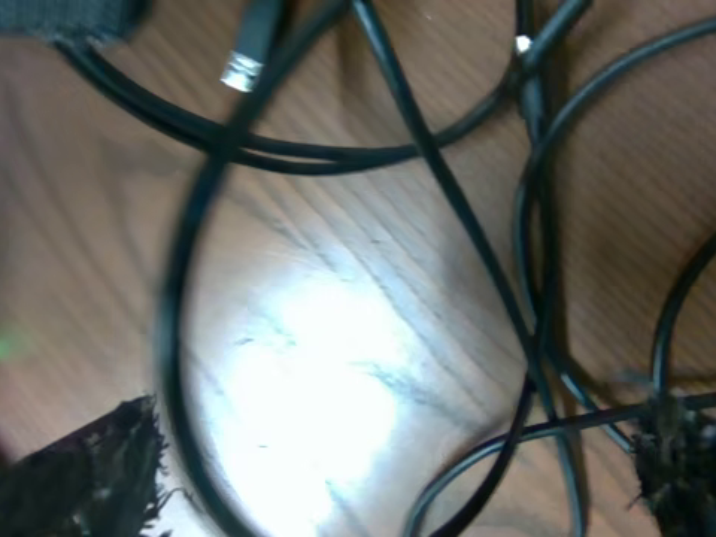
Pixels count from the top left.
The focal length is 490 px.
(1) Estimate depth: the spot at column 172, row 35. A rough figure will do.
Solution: 21 centimetres.
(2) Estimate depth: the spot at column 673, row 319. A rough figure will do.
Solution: 16 centimetres.
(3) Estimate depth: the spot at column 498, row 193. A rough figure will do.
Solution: 18 centimetres.
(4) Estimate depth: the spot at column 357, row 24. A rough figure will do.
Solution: 19 centimetres.
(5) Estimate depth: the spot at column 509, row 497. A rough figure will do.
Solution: 18 centimetres.
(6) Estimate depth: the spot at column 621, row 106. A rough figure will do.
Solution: 16 centimetres.
